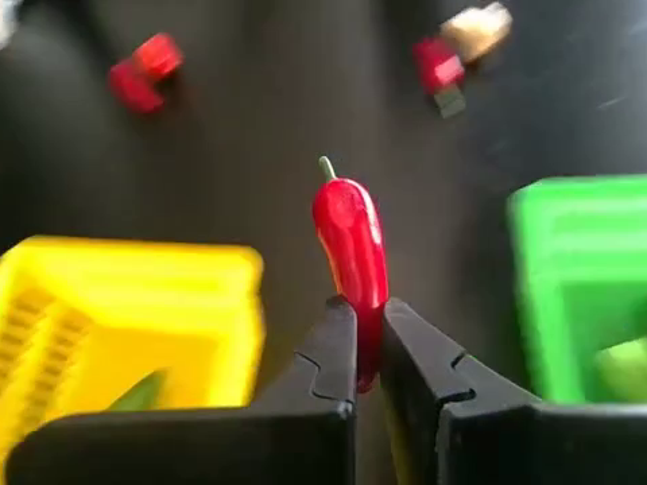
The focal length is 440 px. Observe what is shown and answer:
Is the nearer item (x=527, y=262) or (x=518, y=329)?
(x=527, y=262)

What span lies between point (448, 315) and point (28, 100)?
36.3 cm

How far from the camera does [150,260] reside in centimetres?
18.0

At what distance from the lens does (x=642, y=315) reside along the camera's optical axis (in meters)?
0.183

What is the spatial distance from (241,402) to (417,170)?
0.507 feet

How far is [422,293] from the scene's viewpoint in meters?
0.212

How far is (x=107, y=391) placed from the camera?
0.683 feet

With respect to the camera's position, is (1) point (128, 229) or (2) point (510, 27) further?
(2) point (510, 27)

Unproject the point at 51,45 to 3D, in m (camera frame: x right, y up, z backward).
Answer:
(-0.243, 0.177, -0.395)

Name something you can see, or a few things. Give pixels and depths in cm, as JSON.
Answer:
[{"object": "red chilli", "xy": [351, 251], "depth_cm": 10.2}]

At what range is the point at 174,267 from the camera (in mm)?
178

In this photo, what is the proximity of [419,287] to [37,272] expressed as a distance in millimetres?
172

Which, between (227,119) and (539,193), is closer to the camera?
(539,193)

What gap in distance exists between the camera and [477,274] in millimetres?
212

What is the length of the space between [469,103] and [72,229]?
0.848ft

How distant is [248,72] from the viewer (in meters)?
0.325

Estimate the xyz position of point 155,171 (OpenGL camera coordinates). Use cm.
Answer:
(-10.9, 4.6, -28.7)

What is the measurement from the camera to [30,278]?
7.44 inches
